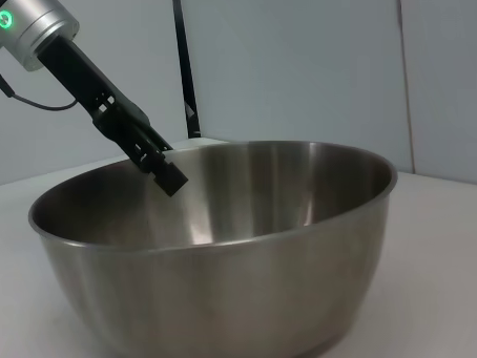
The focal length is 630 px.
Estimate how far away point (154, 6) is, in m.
0.963
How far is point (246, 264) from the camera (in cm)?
28.4
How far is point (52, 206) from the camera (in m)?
0.408
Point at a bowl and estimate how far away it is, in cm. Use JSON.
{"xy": [251, 264], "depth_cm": 28.5}
